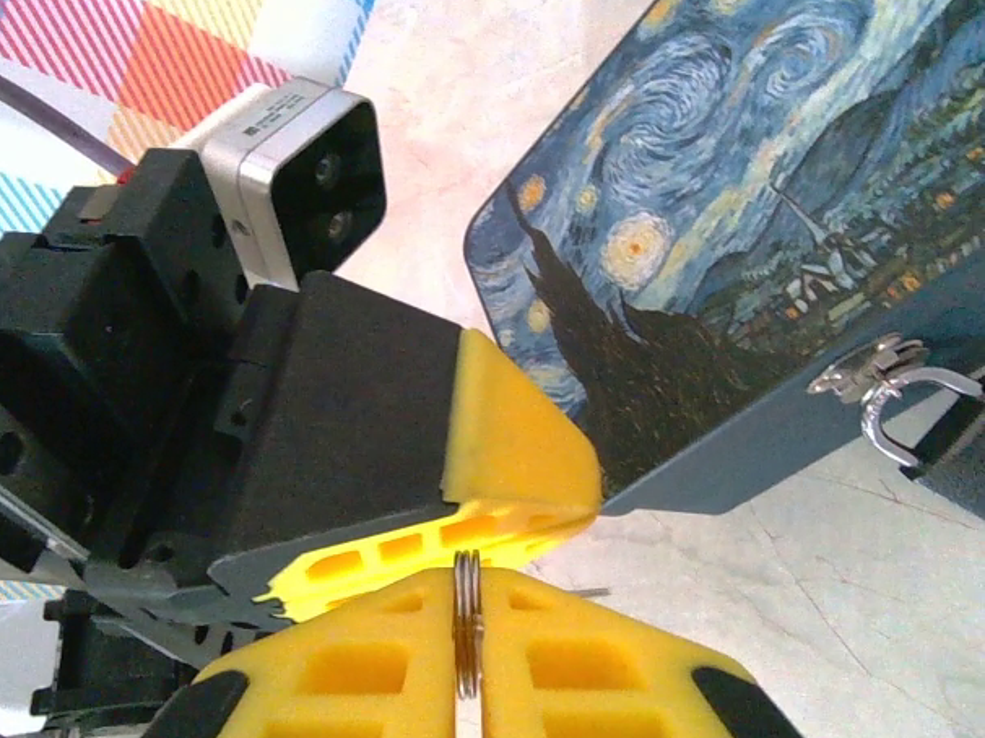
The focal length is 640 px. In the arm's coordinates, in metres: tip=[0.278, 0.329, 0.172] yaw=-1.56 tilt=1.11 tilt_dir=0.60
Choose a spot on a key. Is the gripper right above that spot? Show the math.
Key: at (465, 620)
Going straight down, the gripper lands at: (865, 603)
Error right in the picture ≈ 0.013 m, ignoring height (the point only appears left of the landing spot because of the viewpoint)
Error up in the picture ≈ -0.002 m
Picture right, in the arm's axes = (cos(yaw), sin(yaw)) = (cos(-1.56), sin(-1.56)) = (0.011, -1.000)
Picture up, in the arm's axes = (-sin(yaw), cos(yaw)) = (1.000, 0.011)
Move = error right × picture right + error up × picture up = 0.013 × (0.011, -1.000) + (-0.002) × (1.000, 0.011) = (-0.002, -0.013) m
New position = tip + move = (0.278, 0.329) + (-0.002, -0.013) = (0.276, 0.316) m
Length of the move = √((-0.002)² + (-0.013)²) = 0.013 m
Lined up (within 0.02 m)? 0.013 < 0.02, so yes
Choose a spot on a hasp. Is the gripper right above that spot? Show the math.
Hasp: at (855, 376)
Going straight down, the gripper lands at: (865, 603)
Error right in the picture ≈ 0.030 m
Error up in the picture ≈ 0.050 m
Picture right, in the arm's axes = (cos(yaw), sin(yaw)) = (cos(-1.56), sin(-1.56)) = (0.011, -1.000)
Picture up, in the arm's axes = (-sin(yaw), cos(yaw)) = (1.000, 0.011)
Move = error right × picture right + error up × picture up = 0.030 × (0.011, -1.000) + 0.050 × (1.000, 0.011) = (0.050, -0.029) m
New position = tip + move = (0.278, 0.329) + (0.050, -0.029) = (0.328, 0.300) m
Length of the move = √(0.050² + (-0.029)²) = 0.058 m
Lined up (within 0.02 m)? 0.058 ≥ 0.02, so no
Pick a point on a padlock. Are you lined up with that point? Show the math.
Padlock: at (945, 452)
Going straight down, the gripper lands at: (865, 603)
Error right in the picture ≈ 0.036 m
Error up in the picture ≈ 0.035 m
Picture right, in the arm's axes = (cos(yaw), sin(yaw)) = (cos(-1.56), sin(-1.56)) = (0.011, -1.000)
Picture up, in the arm's axes = (-sin(yaw), cos(yaw)) = (1.000, 0.011)
Move = error right × picture right + error up × picture up = 0.036 × (0.011, -1.000) + 0.035 × (1.000, 0.011) = (0.035, -0.036) m
New position = tip + move = (0.278, 0.329) + (0.035, -0.036) = (0.313, 0.293) m
Length of the move = √(0.035² + (-0.036)²) = 0.050 m
Lined up (within 0.02 m)? 0.050 ≥ 0.02, so no
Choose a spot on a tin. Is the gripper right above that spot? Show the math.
Tin: at (725, 246)
Going straight down, the gripper lands at: (865, 603)
Error right in the picture ≈ 0.013 m, ignoring height (the point only appears left of the landing spot because of the viewpoint)
Error up in the picture ≈ 0.087 m
Picture right, in the arm's axes = (cos(yaw), sin(yaw)) = (cos(-1.56), sin(-1.56)) = (0.011, -1.000)
Picture up, in the arm's axes = (-sin(yaw), cos(yaw)) = (1.000, 0.011)
Move = error right × picture right + error up × picture up = 0.013 × (0.011, -1.000) + 0.087 × (1.000, 0.011) = (0.087, -0.012) m
New position = tip + move = (0.278, 0.329) + (0.087, -0.012) = (0.365, 0.317) m
Length of the move = √(0.087² + (-0.012)²) = 0.088 m
Lined up (within 0.02 m)? 0.088 ≥ 0.02, so no
